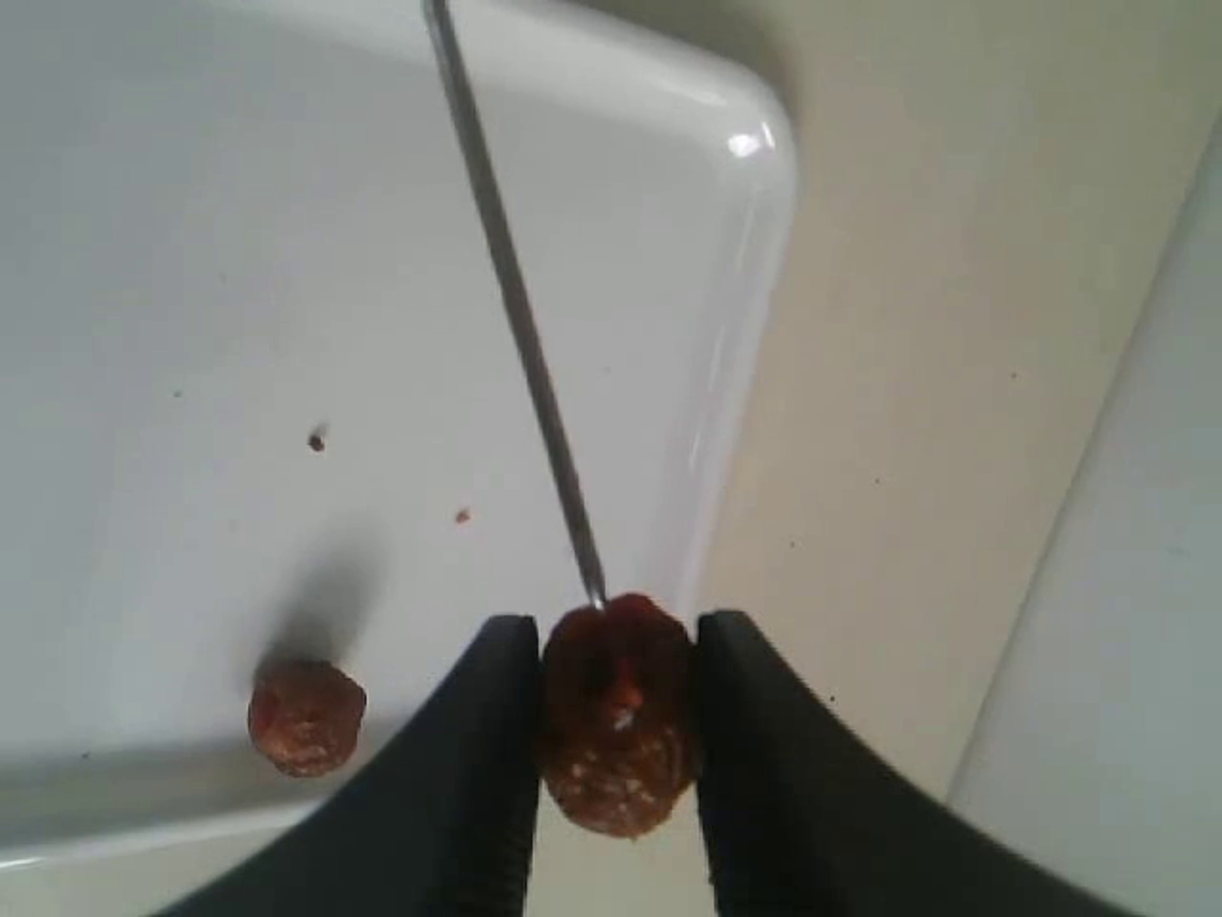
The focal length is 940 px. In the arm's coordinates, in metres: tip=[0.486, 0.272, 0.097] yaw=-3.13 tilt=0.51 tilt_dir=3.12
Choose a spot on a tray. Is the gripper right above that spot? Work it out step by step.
Tray: pixel (243, 262)
Where the gripper would land: (620, 684)
Offset right in the image ≈ -0.021 m
Offset up in the image ≈ 0.034 m
Image right, in the arm's axes = (cos(yaw), sin(yaw)) = (cos(-3.13), sin(-3.13)) = (-1.000, -0.012)
Image up, in the arm's axes = (-sin(yaw), cos(yaw)) = (0.012, -1.000)
Move = offset right × image right + offset up × image up = -0.021 × (-1.000, -0.012) + 0.034 × (0.012, -1.000) = (0.021, -0.034) m
Target = tip + move = (0.486, 0.272) + (0.021, -0.034) = (0.507, 0.238) m
Length of the move = √(0.021² + (-0.034)²) = 0.040 m
Lined up (within 0.02 m)? 0.040 ≥ 0.02, so no
